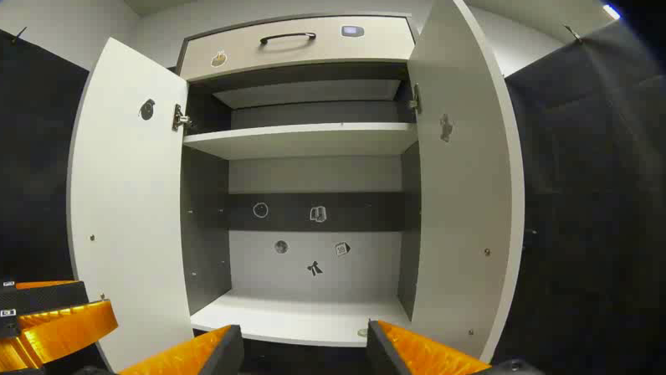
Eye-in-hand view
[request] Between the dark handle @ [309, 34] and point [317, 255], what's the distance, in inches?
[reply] The distance is about 25 inches.
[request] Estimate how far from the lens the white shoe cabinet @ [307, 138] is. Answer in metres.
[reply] The white shoe cabinet @ [307, 138] sits about 0.56 metres away.
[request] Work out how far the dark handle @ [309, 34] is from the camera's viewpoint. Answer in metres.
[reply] About 0.50 metres from the camera.
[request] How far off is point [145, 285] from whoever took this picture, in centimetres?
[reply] Maybe 34 centimetres.
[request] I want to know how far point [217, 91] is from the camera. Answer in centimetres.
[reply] It's roughly 60 centimetres from the lens.
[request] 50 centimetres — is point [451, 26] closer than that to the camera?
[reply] yep
